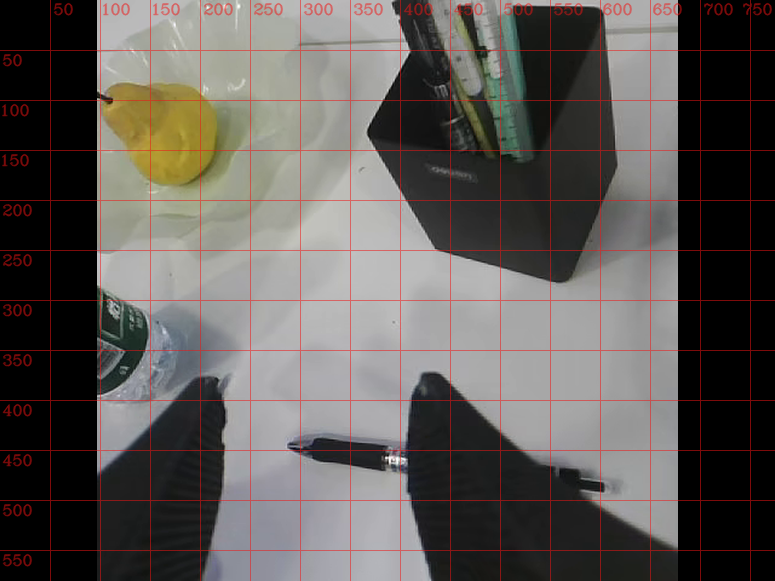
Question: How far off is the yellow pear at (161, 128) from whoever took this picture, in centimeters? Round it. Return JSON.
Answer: {"result_cm": 41}

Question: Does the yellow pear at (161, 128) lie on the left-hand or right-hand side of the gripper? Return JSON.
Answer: {"result": "left"}

